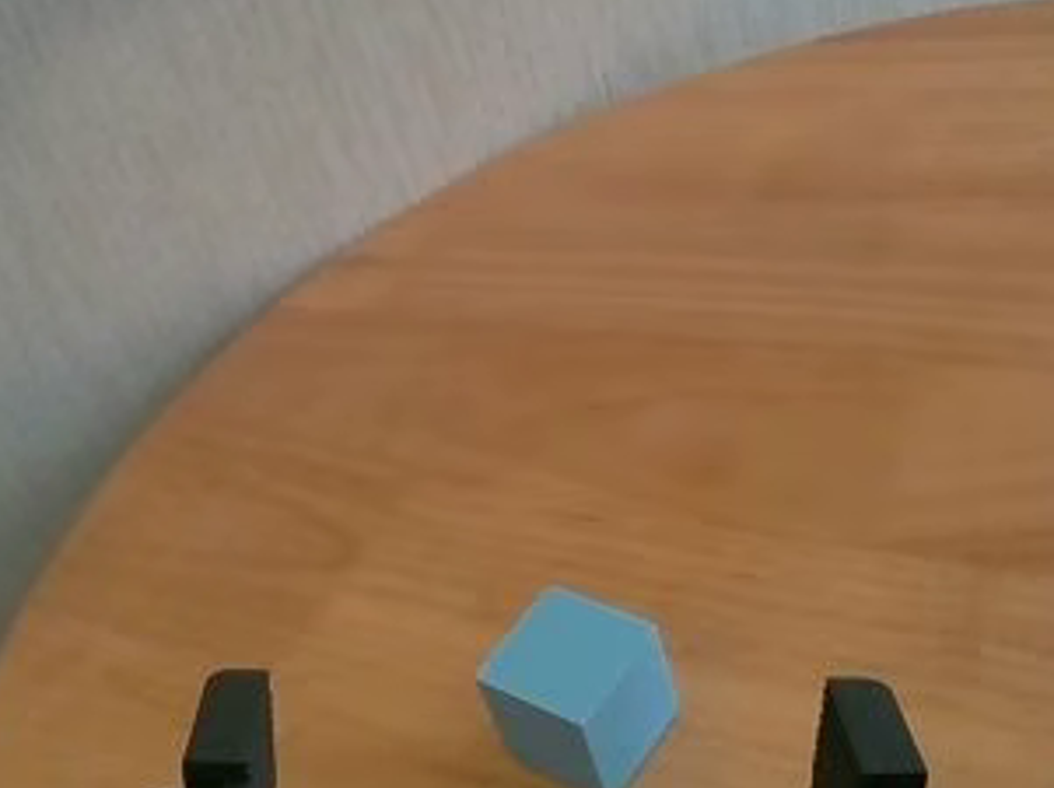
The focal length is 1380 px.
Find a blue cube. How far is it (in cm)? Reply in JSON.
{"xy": [583, 695], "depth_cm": 29.5}
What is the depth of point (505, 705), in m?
0.305
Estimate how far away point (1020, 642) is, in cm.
30.9
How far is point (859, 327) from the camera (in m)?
0.412
